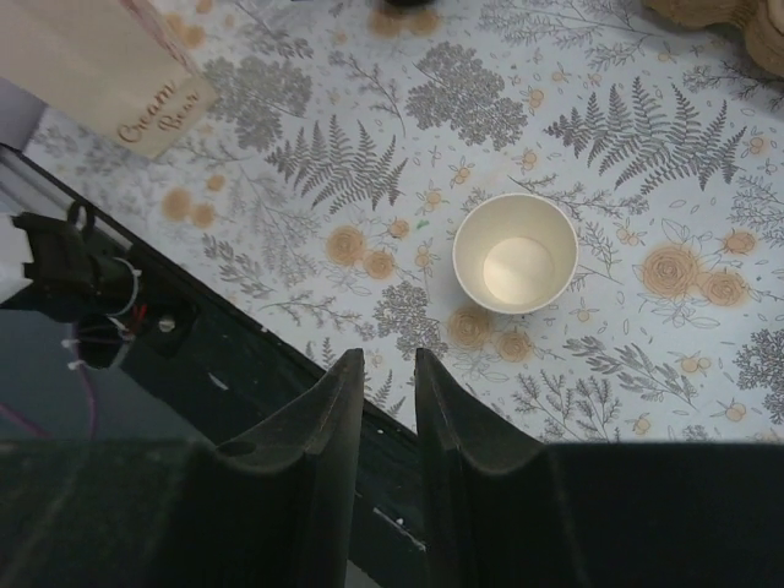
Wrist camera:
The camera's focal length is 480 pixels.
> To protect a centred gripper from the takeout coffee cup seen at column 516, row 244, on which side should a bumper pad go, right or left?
right
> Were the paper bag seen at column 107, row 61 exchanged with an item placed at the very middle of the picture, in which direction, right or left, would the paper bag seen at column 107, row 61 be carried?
right
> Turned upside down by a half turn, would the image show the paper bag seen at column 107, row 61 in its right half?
yes
